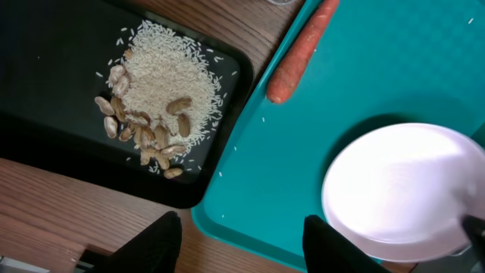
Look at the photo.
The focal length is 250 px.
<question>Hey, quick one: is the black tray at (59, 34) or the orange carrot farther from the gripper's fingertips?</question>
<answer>the black tray</answer>
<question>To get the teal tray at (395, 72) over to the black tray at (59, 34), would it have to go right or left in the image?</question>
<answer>left</answer>
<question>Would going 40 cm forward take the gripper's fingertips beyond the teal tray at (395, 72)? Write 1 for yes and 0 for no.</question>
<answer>1</answer>
